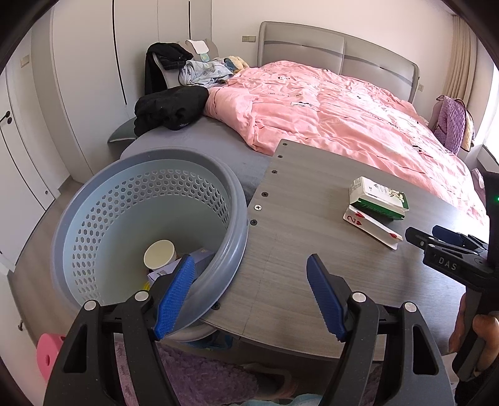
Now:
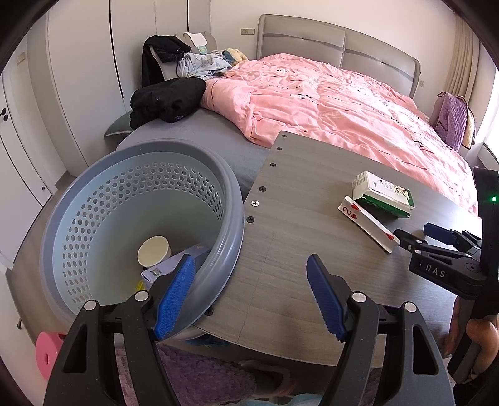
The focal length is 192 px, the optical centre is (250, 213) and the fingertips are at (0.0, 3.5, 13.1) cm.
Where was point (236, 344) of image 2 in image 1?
[241, 336]
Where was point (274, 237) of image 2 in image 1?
[276, 238]
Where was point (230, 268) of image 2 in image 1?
[235, 266]
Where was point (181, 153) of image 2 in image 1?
[186, 160]
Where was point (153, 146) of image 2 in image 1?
[159, 154]
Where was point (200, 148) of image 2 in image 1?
[204, 155]
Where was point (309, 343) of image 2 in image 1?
[311, 336]
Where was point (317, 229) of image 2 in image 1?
[318, 231]
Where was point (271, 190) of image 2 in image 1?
[273, 195]
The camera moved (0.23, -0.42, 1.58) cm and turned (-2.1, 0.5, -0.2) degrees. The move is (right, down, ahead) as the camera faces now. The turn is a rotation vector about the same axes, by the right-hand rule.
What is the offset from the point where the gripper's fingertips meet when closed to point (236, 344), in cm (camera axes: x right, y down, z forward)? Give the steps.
In image 1: (241, 336)
Lens distortion: too large to triangulate
Estimated depth ≈ 12.3 cm
Right of the camera ≈ -1.1 cm
Down from the camera ≈ 10.1 cm
From the fingertips = (right, down, depth) - fingertips = (-1.1, 10.1, 12.3) - (0.0, 3.5, 13.1) = (-1.1, 6.6, -0.8) cm
Would closing now pinch that exact spot? no
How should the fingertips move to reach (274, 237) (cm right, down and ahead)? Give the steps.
In image 1: (276, 238)
Lens distortion: small
Without the rotation = (276, 238) rotated by (2.1, -0.5, 0.2) degrees = (274, 231)
Shift in y = 231 - 237 = -6 px, too small to triangulate
Estimated depth ≈ 18.3 cm
Right of the camera = (x - centre x) * depth / focal length = (274 - 250) * 18.3 / 192 = 2.3 cm
Down from the camera = (y - centre y) * depth / focal length = (237 - 213) * 18.3 / 192 = 2.3 cm
From the fingertips = (right, down, depth) - fingertips = (2.3, 2.3, 18.3) - (0.0, 3.5, 13.1) = (2.3, -1.2, 5.2) cm
Would closing now pinch that exact spot? no
